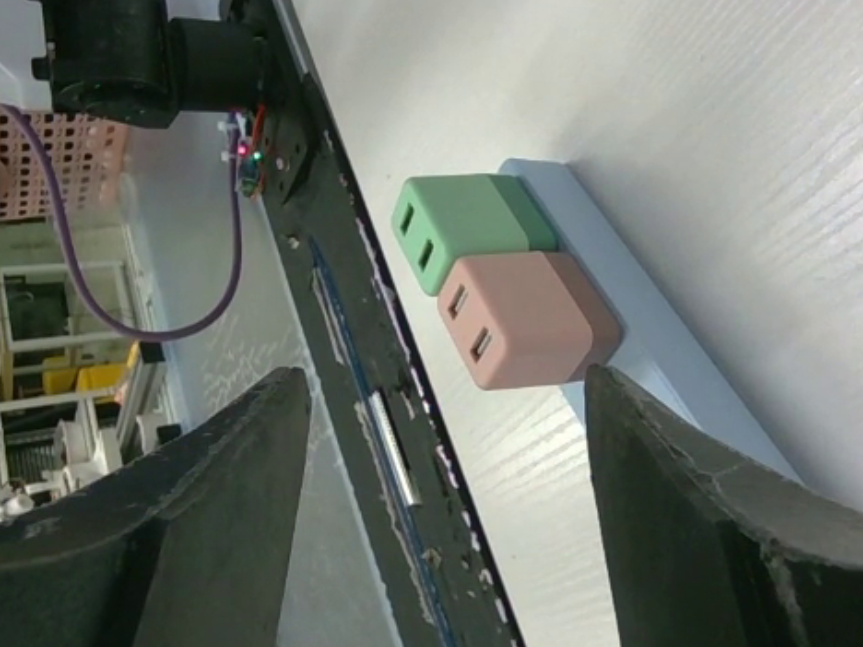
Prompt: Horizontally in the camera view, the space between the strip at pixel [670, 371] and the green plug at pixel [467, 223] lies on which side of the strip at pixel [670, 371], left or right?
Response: left

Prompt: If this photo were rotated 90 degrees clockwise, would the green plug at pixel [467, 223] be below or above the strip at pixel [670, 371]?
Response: above

